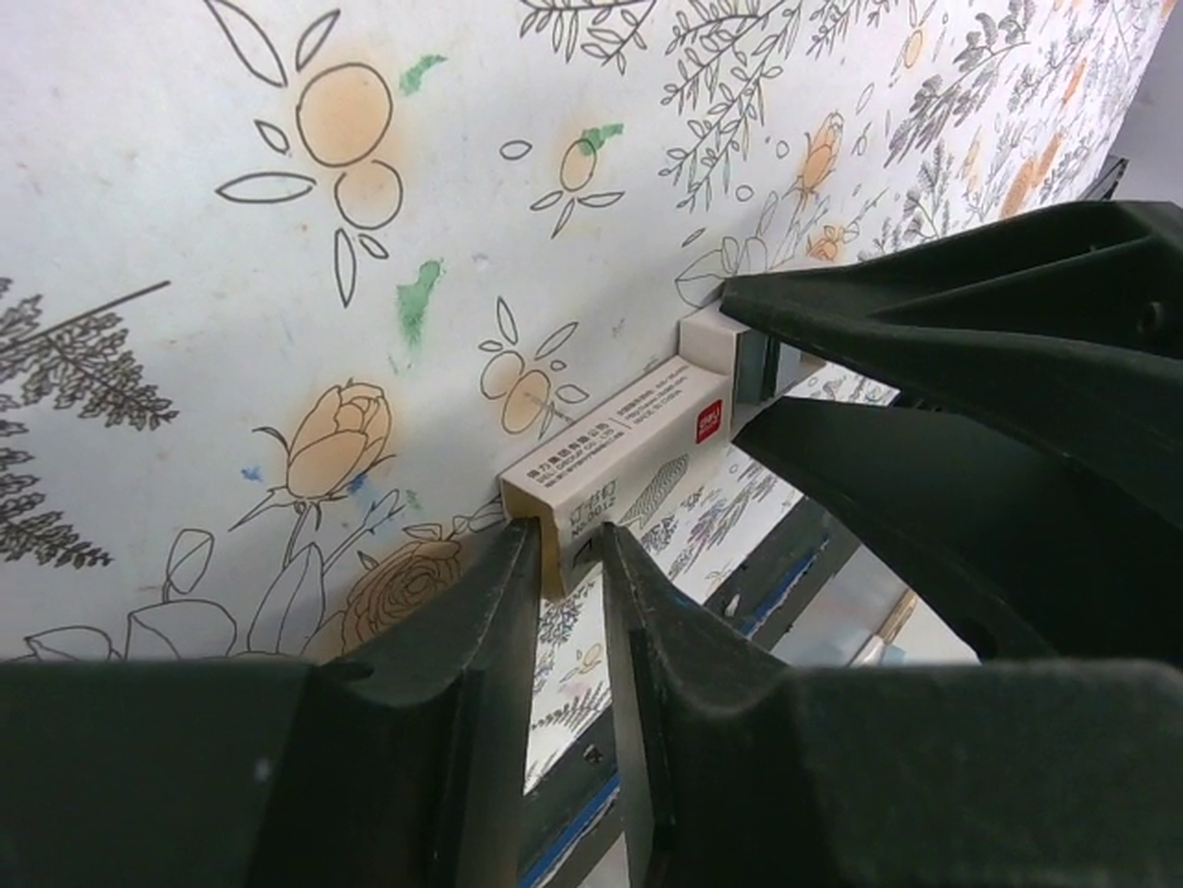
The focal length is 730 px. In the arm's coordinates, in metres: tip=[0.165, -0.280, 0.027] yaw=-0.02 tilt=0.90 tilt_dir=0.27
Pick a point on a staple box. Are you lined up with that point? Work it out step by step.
Staple box: at (647, 448)
Where the gripper would land, going straight down: (570, 538)
Gap right in the image ≈ 0.018 m
Gap up in the image ≈ 0.016 m
Image right, in the arm's axes = (cos(yaw), sin(yaw)) = (cos(-0.02), sin(-0.02)) = (1.000, -0.020)
Image up, in the arm's axes = (-sin(yaw), cos(yaw)) = (0.020, 1.000)
Move = gap right × image right + gap up × image up = 0.018 × (1.000, -0.020) + 0.016 × (0.020, 1.000) = (0.018, 0.016) m
Target = tip + move = (0.165, -0.280) + (0.018, 0.016) = (0.183, -0.264) m
Length of the move = √(0.018² + 0.016²) = 0.024 m
Lined up (within 0.02 m)? 0.024 ≥ 0.02, so no
